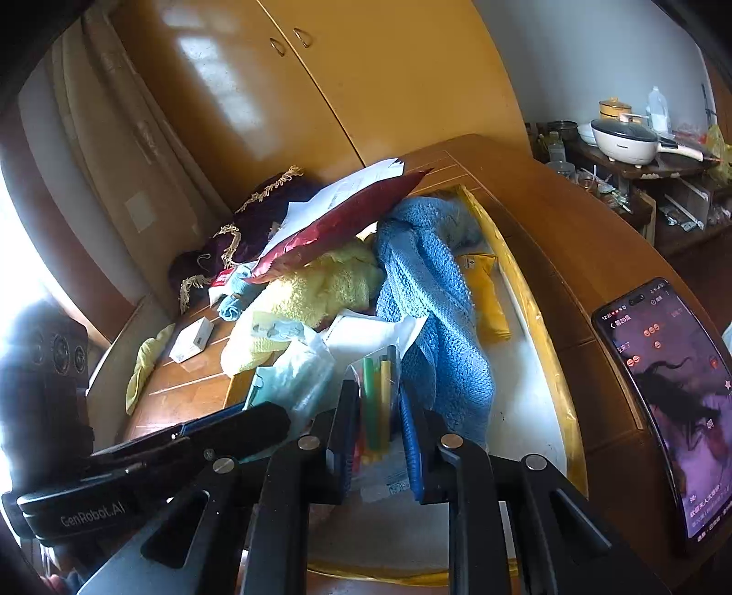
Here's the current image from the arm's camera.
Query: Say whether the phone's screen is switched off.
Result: No, the phone's screen is lit up.
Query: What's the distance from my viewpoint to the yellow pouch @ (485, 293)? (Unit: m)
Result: 0.16
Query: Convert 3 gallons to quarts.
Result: 12 quarts
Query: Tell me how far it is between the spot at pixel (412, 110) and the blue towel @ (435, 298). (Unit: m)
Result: 0.61
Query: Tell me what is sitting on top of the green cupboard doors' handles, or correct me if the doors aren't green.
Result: The cupboard doors are orange-brown, not green.
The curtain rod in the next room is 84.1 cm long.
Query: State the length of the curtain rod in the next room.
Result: 84.1 cm
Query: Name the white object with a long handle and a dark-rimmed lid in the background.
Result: It is a cooking pan with a lid.
